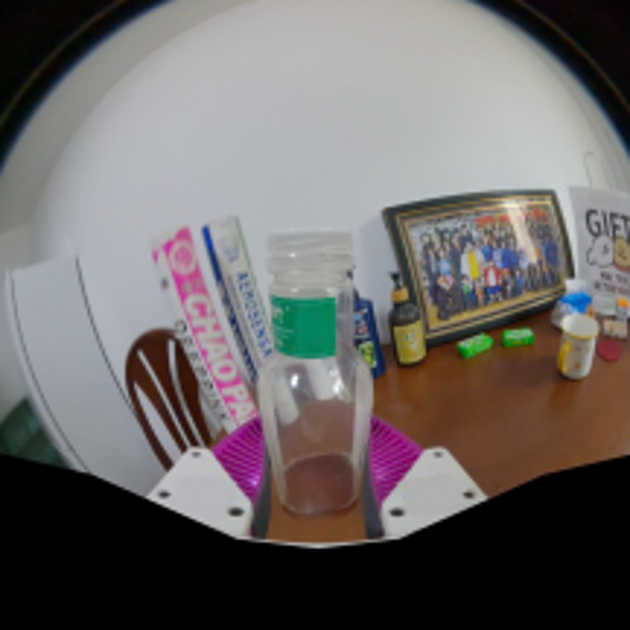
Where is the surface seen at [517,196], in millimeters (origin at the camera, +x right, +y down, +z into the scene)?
(447, -264, 374)

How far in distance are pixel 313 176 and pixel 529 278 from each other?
53.0 cm

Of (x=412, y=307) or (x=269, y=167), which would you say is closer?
(x=412, y=307)

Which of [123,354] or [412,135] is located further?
[123,354]

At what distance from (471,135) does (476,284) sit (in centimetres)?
39.0

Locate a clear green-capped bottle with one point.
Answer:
(307, 401)

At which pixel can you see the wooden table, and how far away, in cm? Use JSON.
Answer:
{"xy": [503, 430], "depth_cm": 20.9}

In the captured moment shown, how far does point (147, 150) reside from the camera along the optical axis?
488 millimetres

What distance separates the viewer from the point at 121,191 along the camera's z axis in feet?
1.704

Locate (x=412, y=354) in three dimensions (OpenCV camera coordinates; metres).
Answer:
(0.165, 0.066, 0.405)

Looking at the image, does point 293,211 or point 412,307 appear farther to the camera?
point 293,211

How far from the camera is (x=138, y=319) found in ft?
2.006

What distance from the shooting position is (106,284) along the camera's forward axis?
588mm

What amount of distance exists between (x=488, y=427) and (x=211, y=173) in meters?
0.712

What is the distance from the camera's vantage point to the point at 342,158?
47.8cm

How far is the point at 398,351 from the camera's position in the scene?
0.418 m

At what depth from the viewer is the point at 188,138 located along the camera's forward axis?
1.573 feet

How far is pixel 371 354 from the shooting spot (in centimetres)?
40.7

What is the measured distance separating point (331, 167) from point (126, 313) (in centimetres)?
68.3
